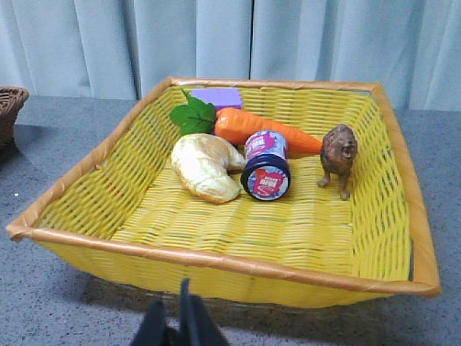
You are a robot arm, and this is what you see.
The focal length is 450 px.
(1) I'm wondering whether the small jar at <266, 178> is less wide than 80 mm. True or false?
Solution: True.
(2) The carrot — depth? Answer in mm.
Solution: About 513 mm.
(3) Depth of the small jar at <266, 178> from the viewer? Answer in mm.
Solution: About 455 mm.
